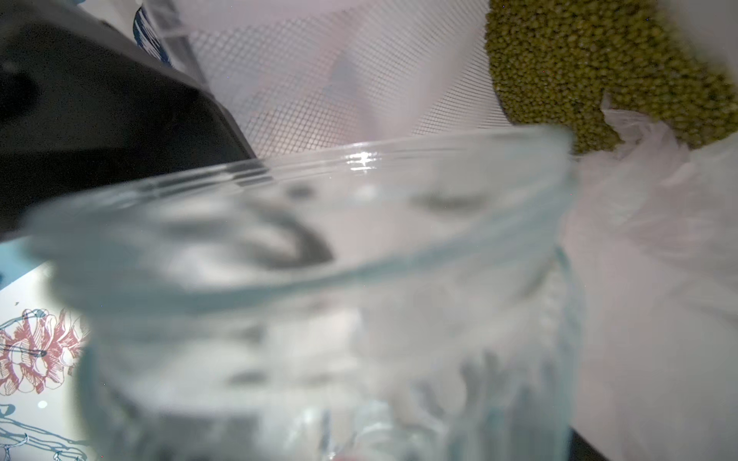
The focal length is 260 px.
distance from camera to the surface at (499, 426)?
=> around 8.3 cm
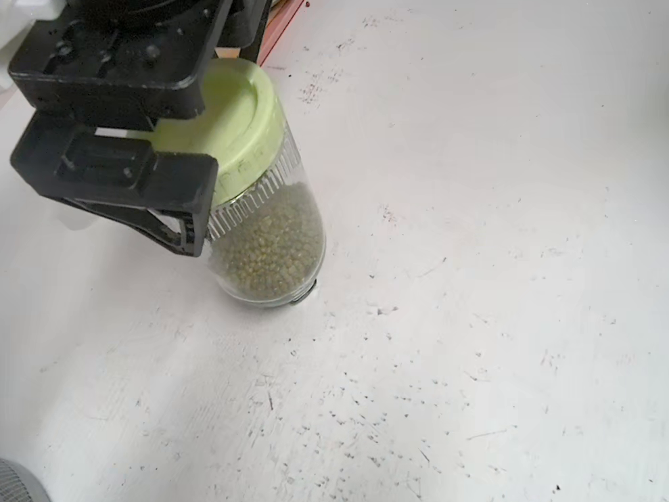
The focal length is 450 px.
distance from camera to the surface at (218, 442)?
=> around 27.1 cm
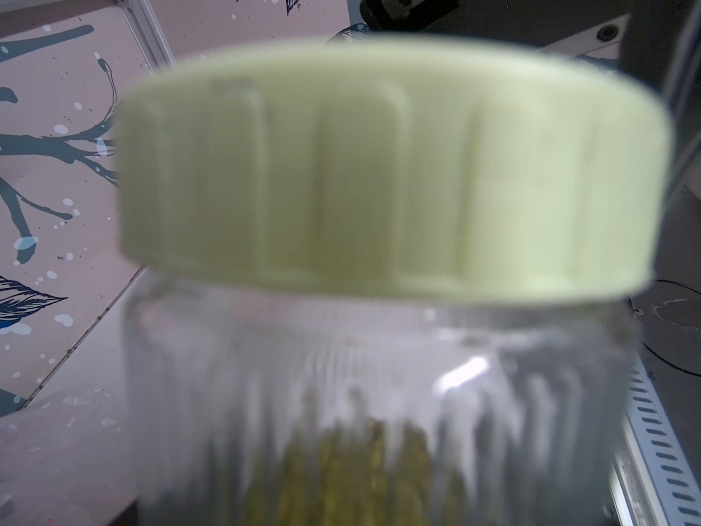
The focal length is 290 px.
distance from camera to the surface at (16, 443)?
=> around 14.5 cm
